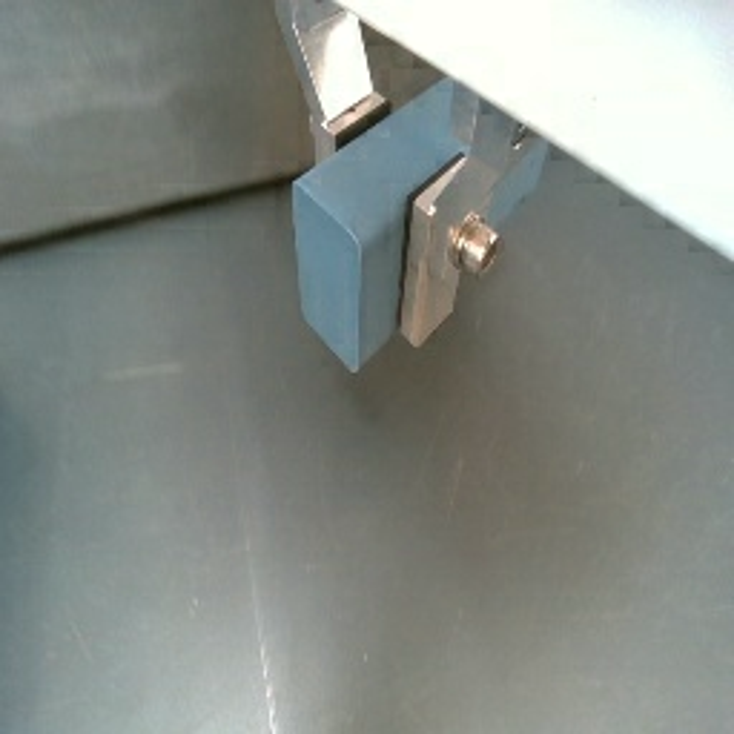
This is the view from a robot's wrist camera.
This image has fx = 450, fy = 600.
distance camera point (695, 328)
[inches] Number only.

7.6

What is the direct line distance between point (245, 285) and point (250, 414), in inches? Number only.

2.0

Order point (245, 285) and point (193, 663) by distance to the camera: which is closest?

point (193, 663)

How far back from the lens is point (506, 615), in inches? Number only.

5.5

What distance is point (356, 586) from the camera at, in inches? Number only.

5.6

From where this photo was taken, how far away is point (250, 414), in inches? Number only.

6.7

